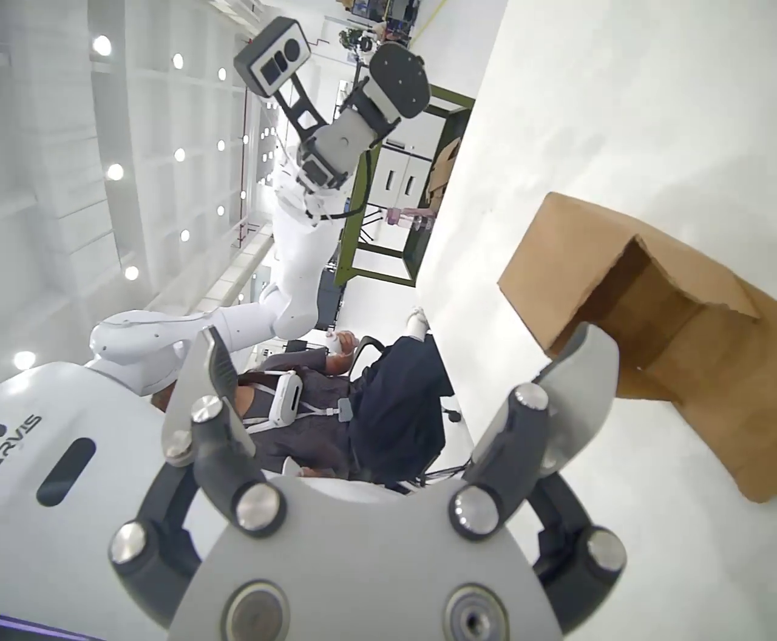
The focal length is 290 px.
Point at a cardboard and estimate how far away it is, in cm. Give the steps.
Location: (446, 159)
Edges: (429, 205), (450, 143)
Size in the image = sqrt((450 - 429)^2 + (205 - 143)^2) = 65 px
True size ≈ 22.2 cm
Depth = focal length * true size / size in the image = 290 * 22.2 / 65 = 99.0 cm
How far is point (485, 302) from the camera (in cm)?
40.9
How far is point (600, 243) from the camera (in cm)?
15.3
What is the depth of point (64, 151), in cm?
309.1
